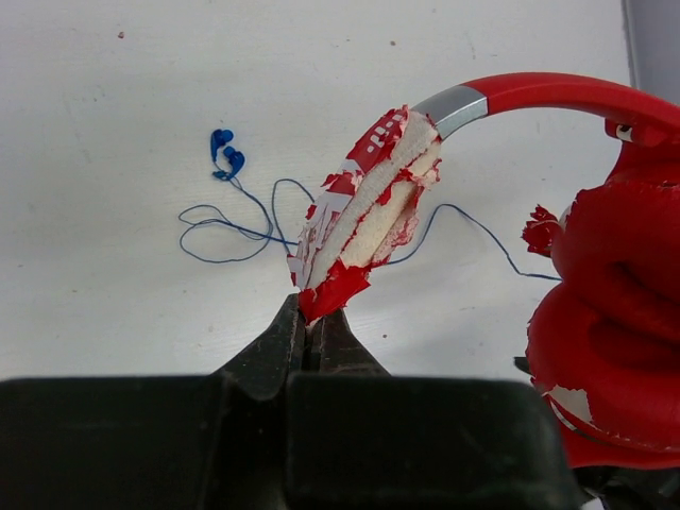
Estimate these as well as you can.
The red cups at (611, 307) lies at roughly 154 mm from the camera.
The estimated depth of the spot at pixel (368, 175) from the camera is 109 mm.
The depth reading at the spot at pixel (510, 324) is 541 mm.
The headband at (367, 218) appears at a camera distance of 111 mm.
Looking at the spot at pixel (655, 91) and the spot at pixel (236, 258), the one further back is the spot at pixel (655, 91).
